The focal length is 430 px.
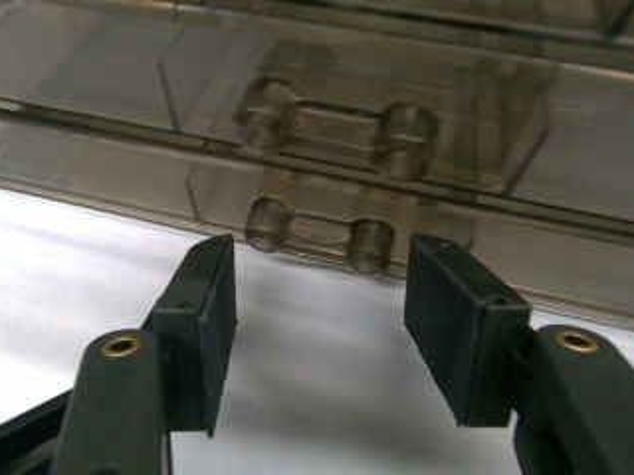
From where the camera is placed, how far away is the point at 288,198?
0.337 feet

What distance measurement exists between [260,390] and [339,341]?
23 millimetres

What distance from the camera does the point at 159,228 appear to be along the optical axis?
0.124 m

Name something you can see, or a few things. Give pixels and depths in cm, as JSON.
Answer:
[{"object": "lowest drawer handle", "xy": [319, 236], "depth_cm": 10.5}]

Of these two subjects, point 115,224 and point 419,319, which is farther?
point 115,224

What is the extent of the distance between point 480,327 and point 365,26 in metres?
0.049

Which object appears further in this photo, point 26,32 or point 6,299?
point 6,299

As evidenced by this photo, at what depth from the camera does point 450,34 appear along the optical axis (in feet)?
0.212

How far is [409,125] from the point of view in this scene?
74 millimetres

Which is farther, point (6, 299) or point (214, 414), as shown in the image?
point (6, 299)

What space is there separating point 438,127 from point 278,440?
74 mm

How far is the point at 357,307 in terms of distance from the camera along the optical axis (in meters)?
0.115

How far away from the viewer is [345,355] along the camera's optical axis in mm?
108

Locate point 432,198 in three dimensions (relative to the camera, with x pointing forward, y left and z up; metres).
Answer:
(0.092, -0.024, 0.008)

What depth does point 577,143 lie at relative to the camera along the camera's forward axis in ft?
0.249

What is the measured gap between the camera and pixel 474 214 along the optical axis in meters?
0.092

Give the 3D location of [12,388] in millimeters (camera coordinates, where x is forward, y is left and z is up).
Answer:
(97, 73, -36)

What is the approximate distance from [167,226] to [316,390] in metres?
0.063
